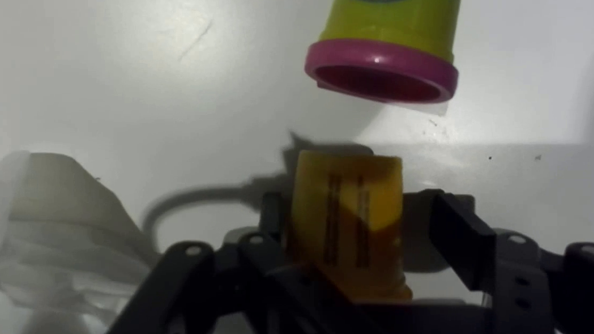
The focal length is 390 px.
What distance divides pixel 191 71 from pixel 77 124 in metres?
0.054

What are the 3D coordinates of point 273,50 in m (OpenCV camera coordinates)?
(-0.009, -0.047, 0.158)

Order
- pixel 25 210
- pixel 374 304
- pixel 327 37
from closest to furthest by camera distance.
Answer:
pixel 374 304, pixel 327 37, pixel 25 210

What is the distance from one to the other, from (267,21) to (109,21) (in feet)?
0.211

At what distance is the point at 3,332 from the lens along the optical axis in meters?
0.106

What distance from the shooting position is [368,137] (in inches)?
6.45

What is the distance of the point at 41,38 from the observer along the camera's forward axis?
156 millimetres

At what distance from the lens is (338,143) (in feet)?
0.538

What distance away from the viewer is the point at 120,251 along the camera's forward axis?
0.527 ft

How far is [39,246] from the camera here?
134mm

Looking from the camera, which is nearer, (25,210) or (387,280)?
(387,280)

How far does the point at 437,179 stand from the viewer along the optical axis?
0.547ft

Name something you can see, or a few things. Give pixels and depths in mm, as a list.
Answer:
- yellow tub [343, 213]: 139 mm

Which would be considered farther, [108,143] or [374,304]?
[108,143]

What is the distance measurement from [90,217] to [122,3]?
0.298 feet

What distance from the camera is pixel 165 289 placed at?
9.7 centimetres

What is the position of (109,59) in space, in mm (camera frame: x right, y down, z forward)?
(-77, -44, 158)

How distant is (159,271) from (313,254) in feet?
0.179
